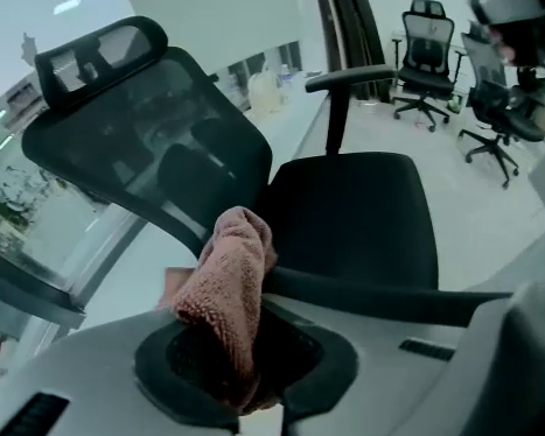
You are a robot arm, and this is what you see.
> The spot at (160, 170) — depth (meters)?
It's about 0.318 meters away.
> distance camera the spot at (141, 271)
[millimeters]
Estimated at 504 millimeters.
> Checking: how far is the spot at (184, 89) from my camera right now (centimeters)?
It's 38.3 centimeters away.
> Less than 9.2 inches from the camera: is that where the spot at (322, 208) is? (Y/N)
N
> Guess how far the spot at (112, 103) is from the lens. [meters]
I'd estimate 0.235 meters.
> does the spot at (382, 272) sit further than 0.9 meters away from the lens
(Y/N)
N
